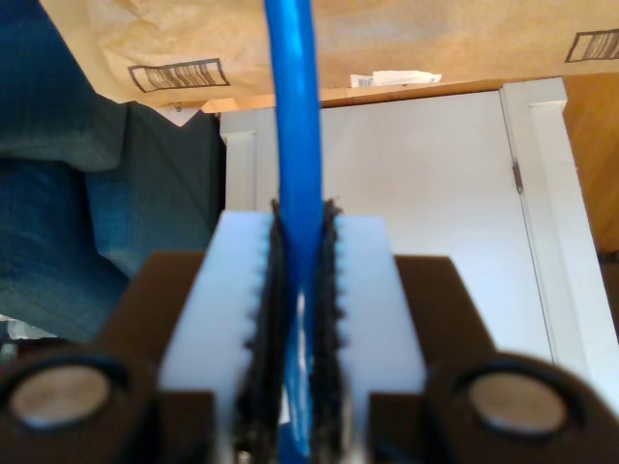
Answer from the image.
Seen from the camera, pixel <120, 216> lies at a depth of one thousand one hundred eighty-two millimetres.
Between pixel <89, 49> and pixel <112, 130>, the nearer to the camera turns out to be pixel <89, 49>.
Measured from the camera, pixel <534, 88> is two thousand fifty-nine millimetres away.
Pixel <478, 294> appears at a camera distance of one thousand seven hundred ninety-nine millimetres.
